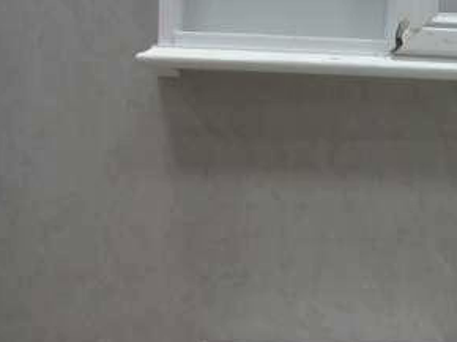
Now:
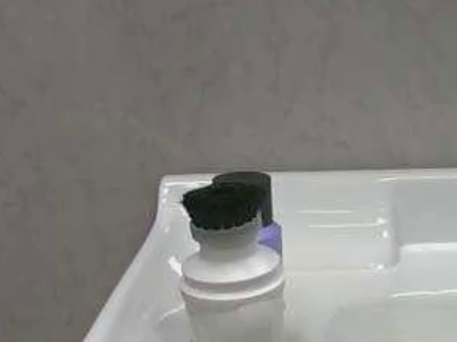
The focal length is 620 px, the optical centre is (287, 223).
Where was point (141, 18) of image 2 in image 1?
[198, 241]
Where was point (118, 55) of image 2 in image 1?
[181, 264]
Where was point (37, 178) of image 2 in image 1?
[115, 340]
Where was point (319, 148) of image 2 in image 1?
[310, 332]
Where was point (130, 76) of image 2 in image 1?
[187, 277]
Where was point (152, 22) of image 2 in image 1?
[205, 244]
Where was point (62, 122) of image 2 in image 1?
[138, 303]
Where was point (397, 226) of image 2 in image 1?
out of view
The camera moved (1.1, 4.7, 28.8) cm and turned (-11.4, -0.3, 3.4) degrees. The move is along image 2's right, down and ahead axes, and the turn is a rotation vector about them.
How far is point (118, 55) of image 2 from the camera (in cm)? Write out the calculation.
Match in image 1: (181, 264)
Lens distortion: small
Without the rotation = (181, 264) rotated by (11.4, 0.3, -3.4) degrees = (183, 146)
Disparity in y = 146 − 55 = 91 px
Pixels from centre = 146 − 223 = -77 px
Depth = (focal length × move down − pixels from centre × move ahead) / disparity = (620 × 4.7 − (-77) × 28.8) / 91 = (2914 − (-2217.6)) / 91 = 5131.6 / 91 = 56.4 cm
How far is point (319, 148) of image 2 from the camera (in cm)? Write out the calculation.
Match in image 1: (310, 332)
Lens distortion: small
Without the rotation = (310, 332) rotated by (11.4, 0.3, -3.4) degrees = (316, 206)
Disparity in y = 206 − 148 = 58 px
Pixels from centre = 206 − 223 = -17 px
Depth = (focal length × move down − pixels from centre × move ahead) / disparity = (620 × 4.7 − (-17) × 28.8) / 58 = (2914 − (-489.6)) / 58 = 3403.6 / 58 = 58.7 cm
